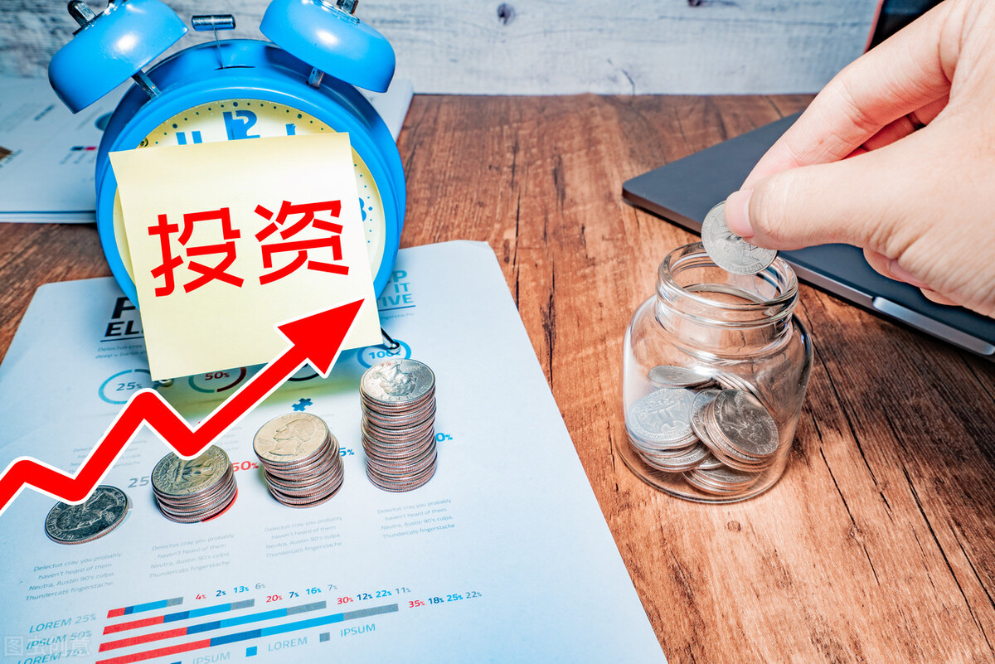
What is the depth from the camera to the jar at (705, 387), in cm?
26.5
